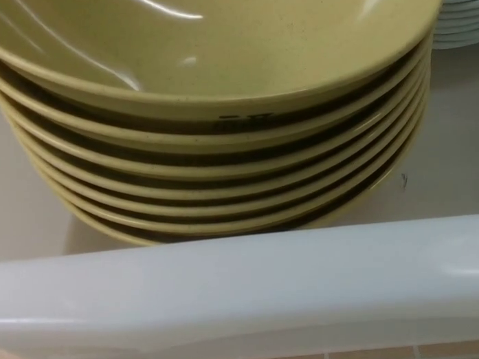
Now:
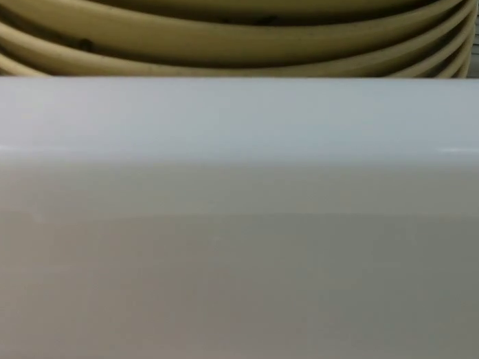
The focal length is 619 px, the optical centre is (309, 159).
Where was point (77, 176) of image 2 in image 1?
[166, 329]
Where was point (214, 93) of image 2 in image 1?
[241, 252]
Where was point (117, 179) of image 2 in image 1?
[191, 327]
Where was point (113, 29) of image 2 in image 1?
[156, 177]
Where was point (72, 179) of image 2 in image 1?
[163, 331]
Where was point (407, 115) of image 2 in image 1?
[369, 260]
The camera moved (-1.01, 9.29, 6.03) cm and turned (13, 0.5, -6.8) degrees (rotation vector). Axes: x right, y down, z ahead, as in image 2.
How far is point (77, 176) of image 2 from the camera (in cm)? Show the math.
In image 1: (166, 329)
Lens distortion: small
Corrected for the turn = (166, 329) rotated by (-13, -0.5, 6.8) degrees = (117, 472)
Disparity in y = 472 - 176 = 296 px
Pixels from centre = 472 - 159 = 313 px
Depth = (focal length · move down - pixels from centre · move ahead) / disparity = (619 · 9.29 - 313 · 6.03) / 296 = (5750.51 - 1887.39) / 296 = 3863.12 / 296 = 13.1 cm
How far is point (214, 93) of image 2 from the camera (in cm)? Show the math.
In image 1: (241, 252)
Lens distortion: small
Corrected for the turn = (241, 252) rotated by (-13, -0.5, 6.8) degrees = (211, 393)
Disparity in y = 393 - 93 = 300 px
Pixels from centre = 393 - 159 = 234 px
Depth = (focal length · move down - pixels from centre · move ahead) / disparity = (619 · 9.29 - 234 · 6.03) / 300 = (5750.51 - 1411.02) / 300 = 4339.49 / 300 = 14.5 cm
